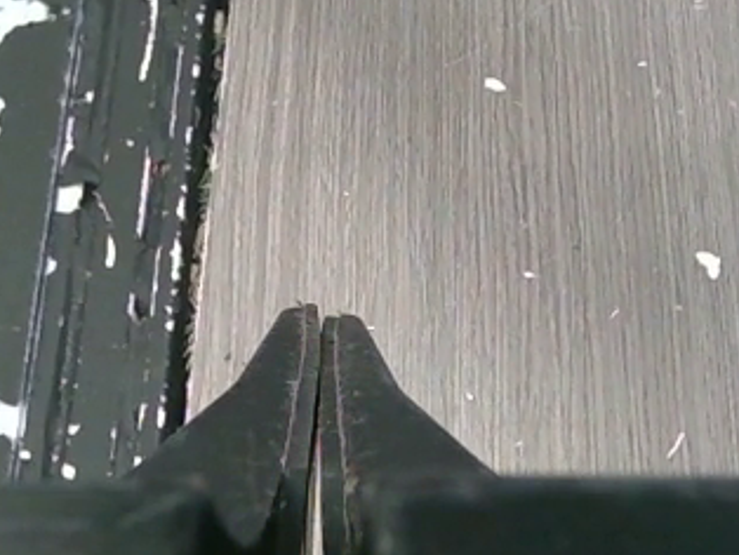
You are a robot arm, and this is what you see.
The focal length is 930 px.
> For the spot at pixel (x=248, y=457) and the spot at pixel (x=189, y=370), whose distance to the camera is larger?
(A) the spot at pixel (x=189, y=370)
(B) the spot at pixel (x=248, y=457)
A
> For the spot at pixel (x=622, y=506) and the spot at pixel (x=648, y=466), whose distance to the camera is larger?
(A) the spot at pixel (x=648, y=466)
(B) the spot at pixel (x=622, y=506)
A
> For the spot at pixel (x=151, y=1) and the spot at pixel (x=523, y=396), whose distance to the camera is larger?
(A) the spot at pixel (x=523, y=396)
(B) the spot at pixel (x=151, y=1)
B
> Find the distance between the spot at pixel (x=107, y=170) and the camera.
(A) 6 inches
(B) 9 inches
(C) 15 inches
C
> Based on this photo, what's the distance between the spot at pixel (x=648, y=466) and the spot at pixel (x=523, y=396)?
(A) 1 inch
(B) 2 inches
B
